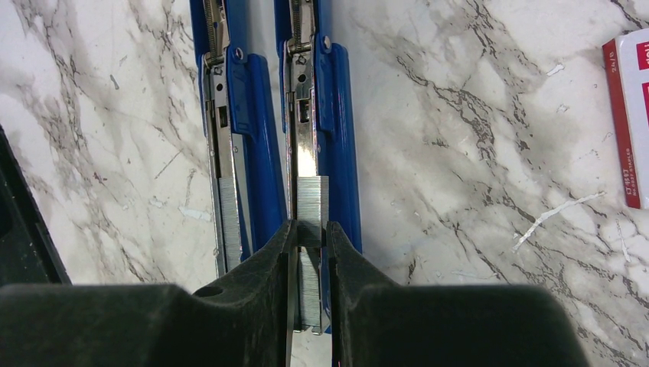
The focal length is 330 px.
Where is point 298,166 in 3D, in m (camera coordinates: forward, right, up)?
(0.156, -0.013, 0.009)

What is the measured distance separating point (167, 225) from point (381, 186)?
5.82 inches

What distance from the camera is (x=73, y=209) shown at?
0.840ft

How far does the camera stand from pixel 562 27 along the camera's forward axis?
0.142 metres

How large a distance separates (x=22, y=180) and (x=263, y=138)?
246 mm

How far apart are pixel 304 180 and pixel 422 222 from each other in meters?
0.063

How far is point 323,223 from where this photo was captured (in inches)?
5.90

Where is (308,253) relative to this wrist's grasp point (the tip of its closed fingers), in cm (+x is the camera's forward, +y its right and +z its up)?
(0.1, -0.3, -1.2)

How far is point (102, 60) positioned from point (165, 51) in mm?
60

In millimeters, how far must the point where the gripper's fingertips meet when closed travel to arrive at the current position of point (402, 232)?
49

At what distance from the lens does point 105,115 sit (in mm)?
240

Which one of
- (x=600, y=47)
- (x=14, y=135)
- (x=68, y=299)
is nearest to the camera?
(x=68, y=299)

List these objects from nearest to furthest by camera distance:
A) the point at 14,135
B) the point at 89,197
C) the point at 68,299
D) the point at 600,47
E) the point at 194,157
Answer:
the point at 68,299
the point at 600,47
the point at 194,157
the point at 89,197
the point at 14,135

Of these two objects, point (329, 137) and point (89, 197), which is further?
point (89, 197)

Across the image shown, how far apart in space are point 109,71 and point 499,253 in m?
0.275

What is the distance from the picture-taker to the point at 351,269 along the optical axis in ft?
0.290

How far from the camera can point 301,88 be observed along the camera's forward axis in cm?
15.5

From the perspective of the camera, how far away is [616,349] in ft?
0.461

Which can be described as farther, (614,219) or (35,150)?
(35,150)

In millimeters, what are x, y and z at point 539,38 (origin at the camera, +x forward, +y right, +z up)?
(145, 94, 65)

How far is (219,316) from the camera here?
0.045m

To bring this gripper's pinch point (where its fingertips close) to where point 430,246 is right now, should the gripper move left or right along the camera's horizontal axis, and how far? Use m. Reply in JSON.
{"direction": "right", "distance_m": 0.057}

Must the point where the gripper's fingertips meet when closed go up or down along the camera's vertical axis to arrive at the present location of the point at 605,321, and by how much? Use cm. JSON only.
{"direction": "down", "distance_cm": 4.0}

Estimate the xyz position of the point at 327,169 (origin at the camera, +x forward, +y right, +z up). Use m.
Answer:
(0.161, 0.000, 0.008)

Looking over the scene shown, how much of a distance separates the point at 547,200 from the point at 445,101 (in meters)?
0.064

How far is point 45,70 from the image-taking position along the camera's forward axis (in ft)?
0.853
